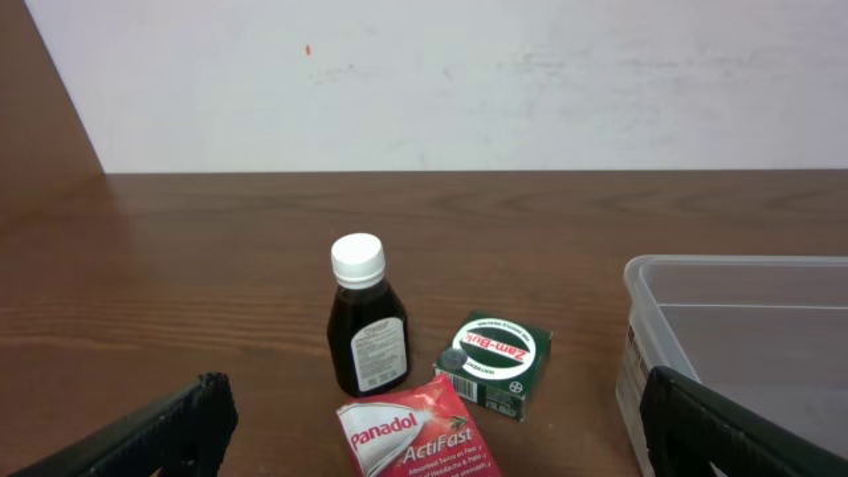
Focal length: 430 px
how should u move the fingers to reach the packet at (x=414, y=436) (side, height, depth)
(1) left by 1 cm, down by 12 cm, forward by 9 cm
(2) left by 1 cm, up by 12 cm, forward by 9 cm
1
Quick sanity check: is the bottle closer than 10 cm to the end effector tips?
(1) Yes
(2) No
2
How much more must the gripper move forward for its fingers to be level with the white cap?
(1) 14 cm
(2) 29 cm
1
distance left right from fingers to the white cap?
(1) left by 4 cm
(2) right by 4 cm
1
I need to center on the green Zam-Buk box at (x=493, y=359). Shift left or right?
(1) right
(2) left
1
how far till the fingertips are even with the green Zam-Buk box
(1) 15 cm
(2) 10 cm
1
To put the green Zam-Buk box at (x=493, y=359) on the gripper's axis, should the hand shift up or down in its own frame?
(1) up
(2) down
2
